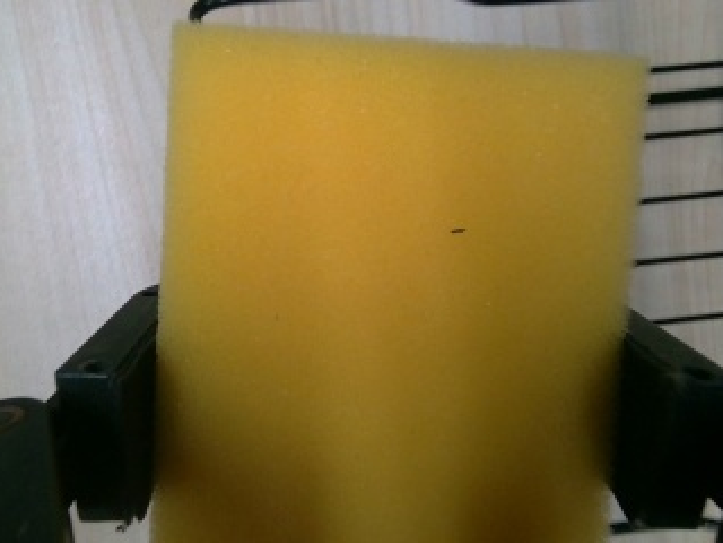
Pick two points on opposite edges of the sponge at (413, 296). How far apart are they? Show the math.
True size: about 6.2 cm
Edge pixels: (162, 282), (624, 309)
Size in the image = sqrt((624 - 162)^2 + (309 - 282)^2) = 463 px
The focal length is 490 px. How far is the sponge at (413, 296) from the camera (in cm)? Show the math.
Distance = focal length * true size / size in the image = 490 * 6.2 / 463 = 6.6 cm
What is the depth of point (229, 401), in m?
0.06
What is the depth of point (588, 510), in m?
0.07
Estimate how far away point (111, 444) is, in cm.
6.1
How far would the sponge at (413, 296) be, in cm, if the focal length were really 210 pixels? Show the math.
Distance = focal length * true size / size in the image = 210 * 6.2 / 463 = 2.8 cm
